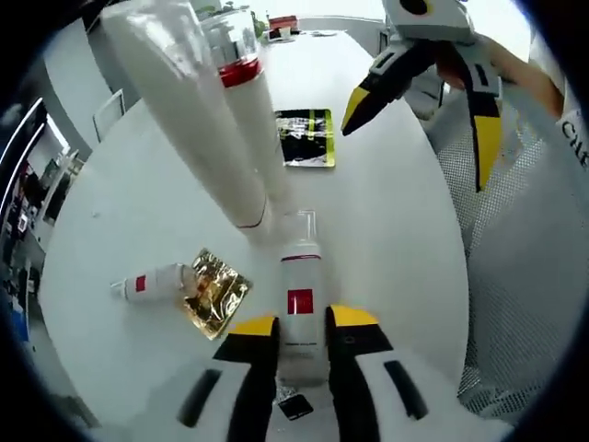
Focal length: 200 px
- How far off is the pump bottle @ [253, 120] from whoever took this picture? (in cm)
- 11.2 cm.
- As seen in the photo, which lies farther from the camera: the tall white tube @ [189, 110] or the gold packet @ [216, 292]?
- The gold packet.
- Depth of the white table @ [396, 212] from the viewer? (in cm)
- 17.1 cm.
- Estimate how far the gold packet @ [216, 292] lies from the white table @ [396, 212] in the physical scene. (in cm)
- 18.1 cm.
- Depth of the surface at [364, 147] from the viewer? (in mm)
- 216 mm.
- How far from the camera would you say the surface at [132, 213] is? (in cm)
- 21.1 cm.
